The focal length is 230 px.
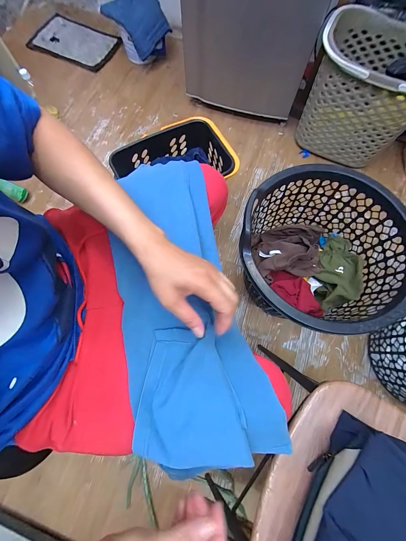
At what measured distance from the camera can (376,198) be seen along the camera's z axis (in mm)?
650

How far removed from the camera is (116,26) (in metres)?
1.145

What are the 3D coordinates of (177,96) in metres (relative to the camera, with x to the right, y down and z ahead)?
(-0.132, -0.900, 1.196)

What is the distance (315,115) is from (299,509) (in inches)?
46.90

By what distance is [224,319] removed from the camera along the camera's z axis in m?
0.285

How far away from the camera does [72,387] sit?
34.1 cm

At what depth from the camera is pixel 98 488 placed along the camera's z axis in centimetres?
71.0

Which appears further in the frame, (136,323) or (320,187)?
(320,187)

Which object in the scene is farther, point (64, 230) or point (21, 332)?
point (64, 230)

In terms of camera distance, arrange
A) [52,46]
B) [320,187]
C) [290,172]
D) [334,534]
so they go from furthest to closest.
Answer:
[52,46] → [320,187] → [290,172] → [334,534]

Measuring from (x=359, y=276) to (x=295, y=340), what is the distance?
1.007 feet

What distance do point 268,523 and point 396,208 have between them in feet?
2.499

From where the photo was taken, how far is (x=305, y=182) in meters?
0.690

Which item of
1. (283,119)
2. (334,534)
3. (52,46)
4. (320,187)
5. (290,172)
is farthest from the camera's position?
(52,46)

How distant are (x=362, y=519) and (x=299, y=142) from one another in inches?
47.42

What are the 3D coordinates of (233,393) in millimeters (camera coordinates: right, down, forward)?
(40, 164, 308)

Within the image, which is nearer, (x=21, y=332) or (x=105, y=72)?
(x=21, y=332)

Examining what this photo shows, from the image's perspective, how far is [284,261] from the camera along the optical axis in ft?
2.217

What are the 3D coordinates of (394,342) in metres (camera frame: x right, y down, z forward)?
(0.576, 0.216, 0.696)

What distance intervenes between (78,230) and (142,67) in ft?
4.457

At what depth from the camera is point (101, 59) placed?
1306 mm

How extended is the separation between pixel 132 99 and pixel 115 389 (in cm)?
134.1

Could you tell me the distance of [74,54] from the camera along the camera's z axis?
1274 mm
